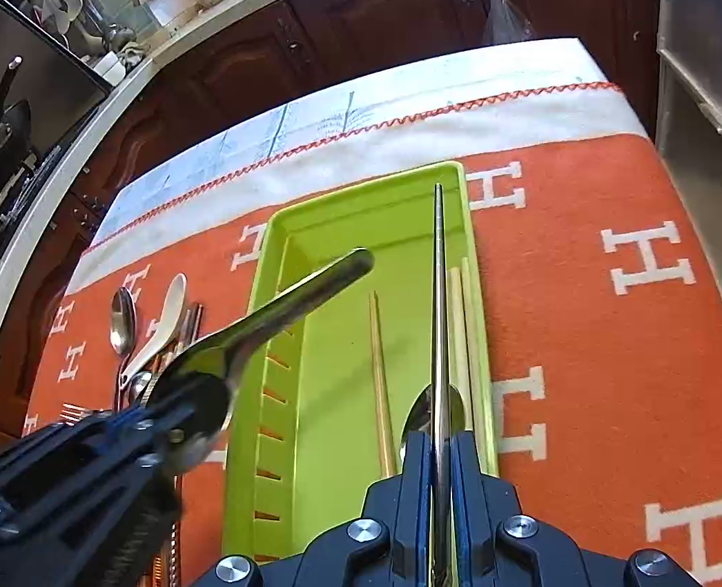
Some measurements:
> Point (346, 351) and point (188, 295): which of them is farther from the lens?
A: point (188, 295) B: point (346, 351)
A
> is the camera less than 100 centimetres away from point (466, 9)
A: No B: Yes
B
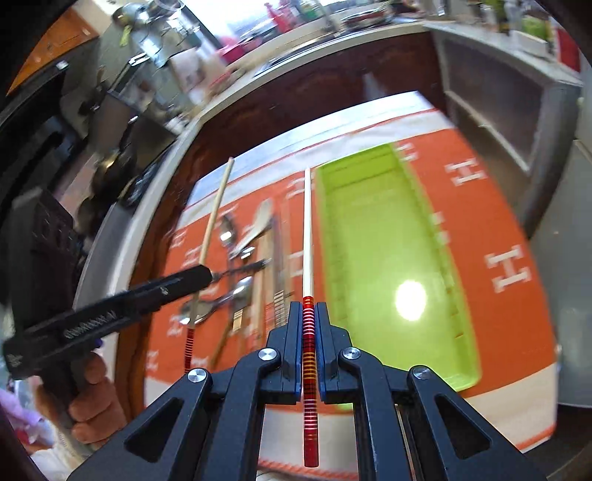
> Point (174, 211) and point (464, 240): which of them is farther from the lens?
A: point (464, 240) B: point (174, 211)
B
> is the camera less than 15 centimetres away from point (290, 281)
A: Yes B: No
B
